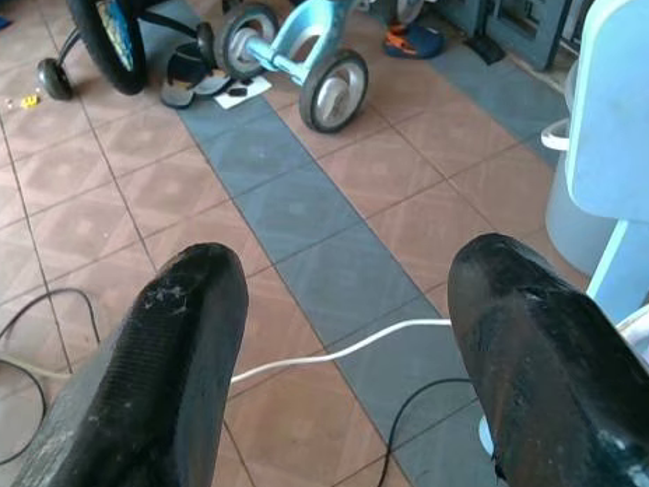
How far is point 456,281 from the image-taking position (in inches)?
3.92

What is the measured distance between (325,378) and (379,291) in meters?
0.180

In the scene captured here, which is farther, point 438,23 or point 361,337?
point 438,23

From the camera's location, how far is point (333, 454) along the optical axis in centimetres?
85.0

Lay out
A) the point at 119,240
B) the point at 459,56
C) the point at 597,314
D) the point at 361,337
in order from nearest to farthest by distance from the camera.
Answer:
the point at 597,314, the point at 361,337, the point at 119,240, the point at 459,56

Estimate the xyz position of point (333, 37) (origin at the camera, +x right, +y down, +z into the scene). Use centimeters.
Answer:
(1.8, -42.7, 117.3)

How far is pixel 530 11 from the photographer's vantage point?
1.216 m

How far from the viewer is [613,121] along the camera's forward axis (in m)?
0.387

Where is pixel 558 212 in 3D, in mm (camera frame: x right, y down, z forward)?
(402, -54, 980)

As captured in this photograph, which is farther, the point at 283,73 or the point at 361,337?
the point at 283,73

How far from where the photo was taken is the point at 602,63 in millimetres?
364

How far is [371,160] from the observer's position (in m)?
1.155

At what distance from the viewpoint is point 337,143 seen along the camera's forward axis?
46.77 inches

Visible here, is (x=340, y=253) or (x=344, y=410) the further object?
(x=340, y=253)

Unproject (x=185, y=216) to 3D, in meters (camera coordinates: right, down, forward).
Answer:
(-0.276, -0.054, 1.120)

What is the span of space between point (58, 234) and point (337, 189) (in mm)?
561

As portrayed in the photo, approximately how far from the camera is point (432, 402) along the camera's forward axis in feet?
2.878

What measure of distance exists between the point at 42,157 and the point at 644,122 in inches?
47.51

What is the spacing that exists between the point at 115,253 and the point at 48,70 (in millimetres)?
518

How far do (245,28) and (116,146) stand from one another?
38.5cm

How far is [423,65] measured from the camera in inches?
50.97

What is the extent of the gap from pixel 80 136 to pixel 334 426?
86.9cm

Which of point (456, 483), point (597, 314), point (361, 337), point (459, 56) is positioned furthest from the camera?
point (459, 56)
